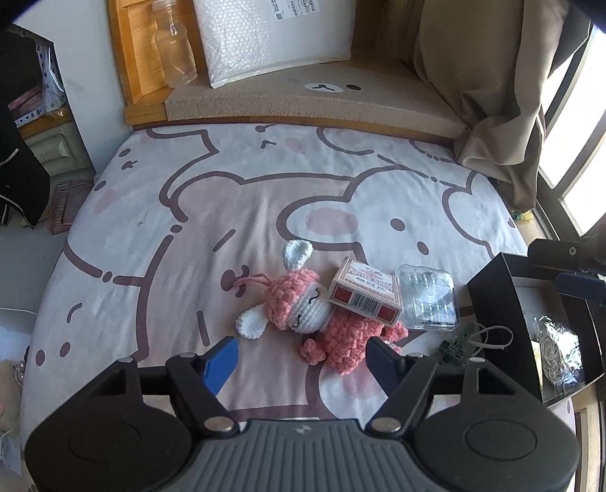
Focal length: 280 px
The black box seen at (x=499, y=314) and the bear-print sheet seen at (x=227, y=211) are 0.330 metres apart.
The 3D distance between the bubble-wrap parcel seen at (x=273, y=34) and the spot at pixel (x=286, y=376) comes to 0.560 metres.
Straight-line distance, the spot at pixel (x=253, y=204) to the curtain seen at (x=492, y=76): 0.540 metres.
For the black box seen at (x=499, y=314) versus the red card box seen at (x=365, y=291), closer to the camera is the red card box.
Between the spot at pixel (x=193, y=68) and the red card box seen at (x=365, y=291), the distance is 0.497 metres.
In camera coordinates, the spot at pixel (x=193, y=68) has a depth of 0.386 metres.
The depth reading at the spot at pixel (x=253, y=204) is 0.331 metres.
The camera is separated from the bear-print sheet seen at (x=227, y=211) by 0.322 metres.
